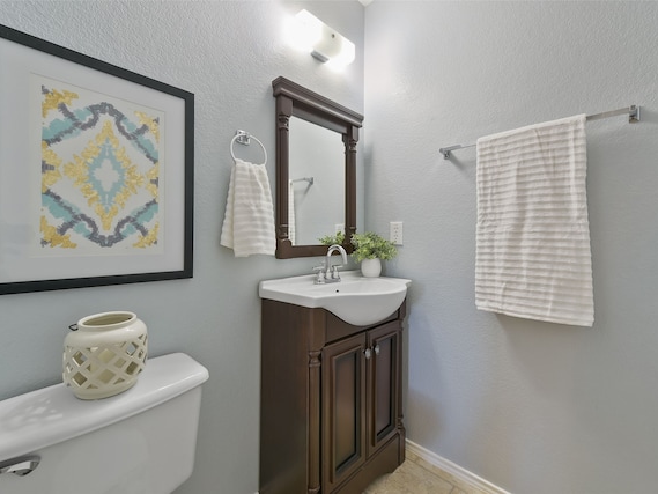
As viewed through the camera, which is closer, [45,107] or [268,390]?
[45,107]

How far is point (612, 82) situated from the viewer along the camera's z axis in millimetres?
1035

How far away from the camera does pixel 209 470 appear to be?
1.15 metres

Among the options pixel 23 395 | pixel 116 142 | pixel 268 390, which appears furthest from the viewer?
pixel 268 390

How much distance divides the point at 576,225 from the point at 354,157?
1.09 metres

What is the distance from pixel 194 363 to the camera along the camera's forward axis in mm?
962

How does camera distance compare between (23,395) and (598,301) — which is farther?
(598,301)

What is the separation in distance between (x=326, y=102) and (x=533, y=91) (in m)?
0.92

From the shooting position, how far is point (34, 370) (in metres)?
0.82

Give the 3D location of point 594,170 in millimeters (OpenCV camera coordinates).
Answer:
(980, -282, 1071)

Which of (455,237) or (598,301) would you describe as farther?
(455,237)

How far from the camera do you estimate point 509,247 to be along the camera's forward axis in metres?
1.19

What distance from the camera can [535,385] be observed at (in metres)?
1.20

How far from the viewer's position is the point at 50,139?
824 millimetres

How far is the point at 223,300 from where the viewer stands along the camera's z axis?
1180 mm

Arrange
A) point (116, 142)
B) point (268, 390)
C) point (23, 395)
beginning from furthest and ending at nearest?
1. point (268, 390)
2. point (116, 142)
3. point (23, 395)

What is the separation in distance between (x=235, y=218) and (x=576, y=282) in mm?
1286

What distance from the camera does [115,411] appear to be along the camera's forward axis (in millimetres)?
727

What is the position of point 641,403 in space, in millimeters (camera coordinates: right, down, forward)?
(1076, 538, 1001)

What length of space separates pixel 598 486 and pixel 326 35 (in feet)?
7.29

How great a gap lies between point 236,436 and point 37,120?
4.20 feet

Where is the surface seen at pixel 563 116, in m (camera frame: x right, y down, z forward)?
(0.92, -0.51, 1.14)

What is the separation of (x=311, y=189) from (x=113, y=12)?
0.96m
